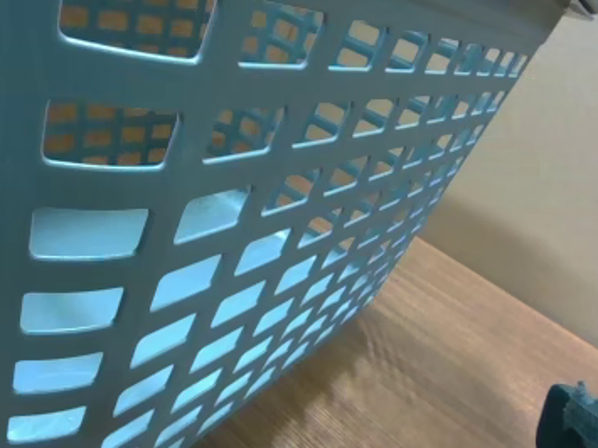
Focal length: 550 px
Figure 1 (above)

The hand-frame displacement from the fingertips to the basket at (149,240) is 1.0 inches to the left, 0.5 inches up and 1.6 inches forward.
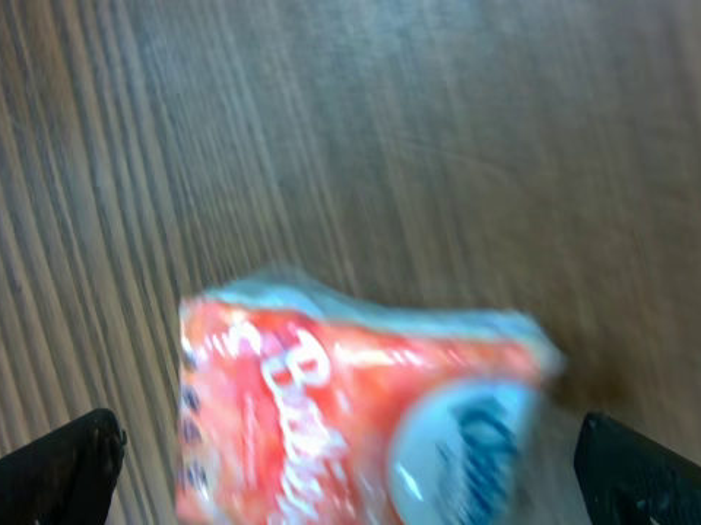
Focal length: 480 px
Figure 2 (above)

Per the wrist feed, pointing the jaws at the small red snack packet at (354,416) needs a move up.
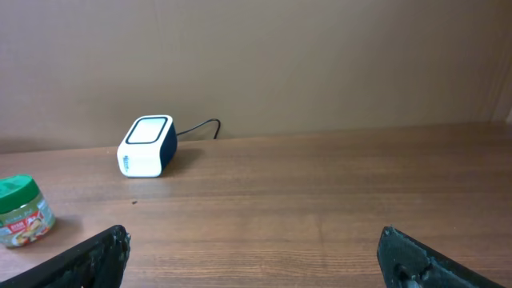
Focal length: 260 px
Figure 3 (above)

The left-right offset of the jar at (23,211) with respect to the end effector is 12.4 inches to the left.
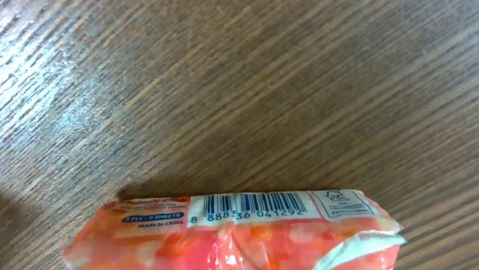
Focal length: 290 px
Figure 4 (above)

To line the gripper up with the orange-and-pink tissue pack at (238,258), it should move 0.0 inches to the right and 1.0 inches up.
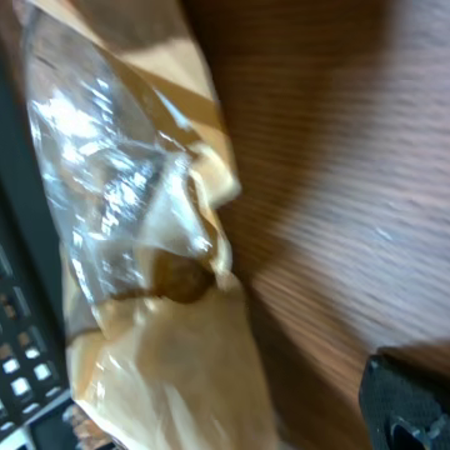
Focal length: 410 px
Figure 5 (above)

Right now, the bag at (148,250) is 1.3 inches from the gripper tips.
